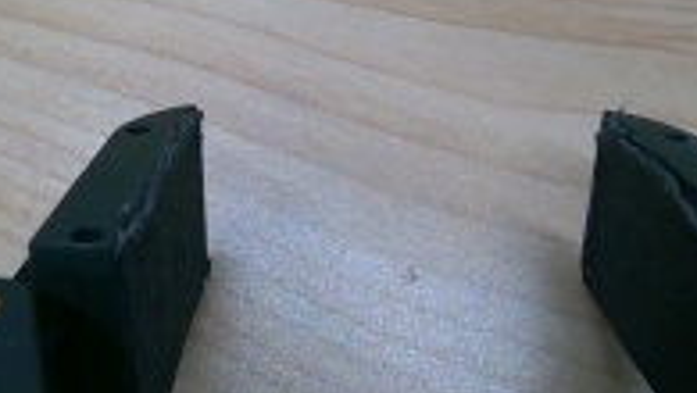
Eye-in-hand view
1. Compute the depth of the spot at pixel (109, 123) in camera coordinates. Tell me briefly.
The spot at pixel (109, 123) sits 4.7 in from the camera.
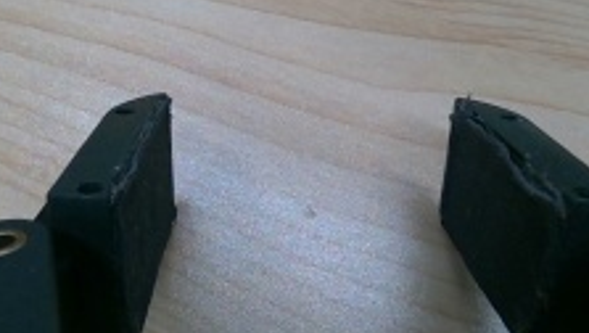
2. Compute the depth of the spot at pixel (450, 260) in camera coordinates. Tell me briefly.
The spot at pixel (450, 260) sits 4.2 in from the camera.
